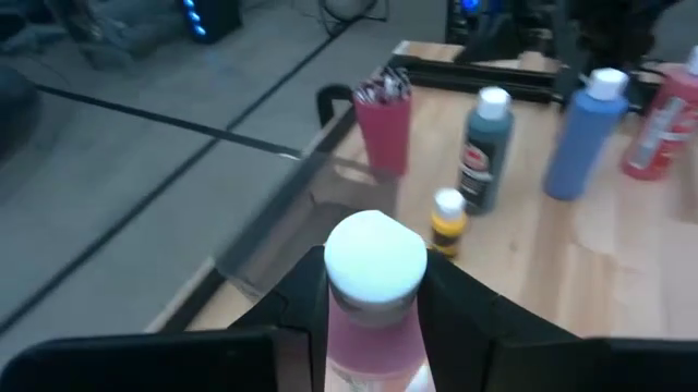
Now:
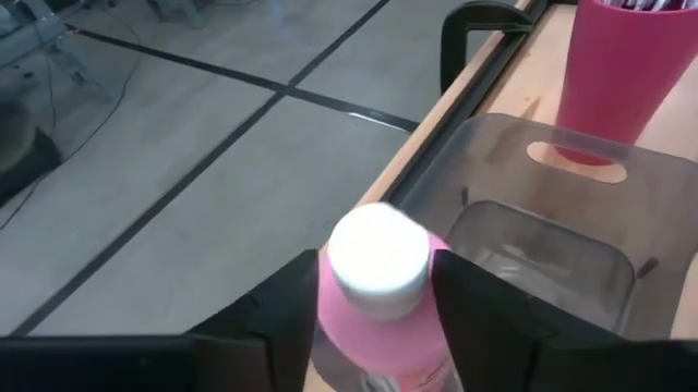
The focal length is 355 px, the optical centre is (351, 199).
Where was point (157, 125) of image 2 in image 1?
[93, 170]
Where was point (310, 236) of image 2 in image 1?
hidden
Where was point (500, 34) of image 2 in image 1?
[349, 103]
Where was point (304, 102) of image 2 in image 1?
[241, 146]
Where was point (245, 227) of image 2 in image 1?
[185, 260]
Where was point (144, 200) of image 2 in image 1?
[80, 242]
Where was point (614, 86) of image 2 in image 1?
[375, 138]
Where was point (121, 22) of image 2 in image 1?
[51, 69]
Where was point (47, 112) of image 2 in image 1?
out of view
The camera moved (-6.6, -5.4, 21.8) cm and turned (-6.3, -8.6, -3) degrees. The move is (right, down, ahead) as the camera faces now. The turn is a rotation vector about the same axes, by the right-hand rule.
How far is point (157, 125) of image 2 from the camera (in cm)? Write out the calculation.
In image 1: (93, 170)
Lens distortion: small
With the camera's turn undone = (93, 170) rotated by (6.3, 8.6, 3) degrees = (166, 123)
Shift in x = 166 − 157 = 9 px, too small to triangulate
Depth ≈ 206.9 cm
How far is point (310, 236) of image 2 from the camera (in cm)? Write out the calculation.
In image 1: hidden, so can't triangulate
Depth ≈ 135.4 cm
